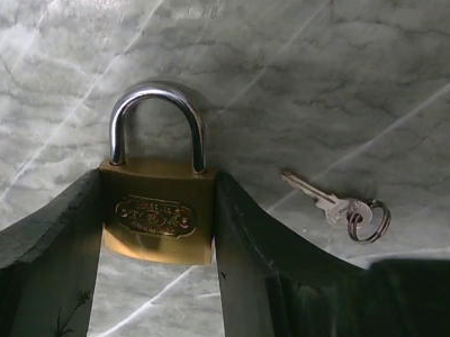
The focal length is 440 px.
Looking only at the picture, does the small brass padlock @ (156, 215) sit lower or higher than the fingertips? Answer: lower
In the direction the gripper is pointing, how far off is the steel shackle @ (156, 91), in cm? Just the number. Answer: 1.0
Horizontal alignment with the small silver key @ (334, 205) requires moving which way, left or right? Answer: right
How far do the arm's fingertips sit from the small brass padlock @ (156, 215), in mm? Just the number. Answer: 15
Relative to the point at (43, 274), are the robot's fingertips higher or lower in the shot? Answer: higher
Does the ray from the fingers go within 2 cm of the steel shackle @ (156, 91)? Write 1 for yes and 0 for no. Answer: 0
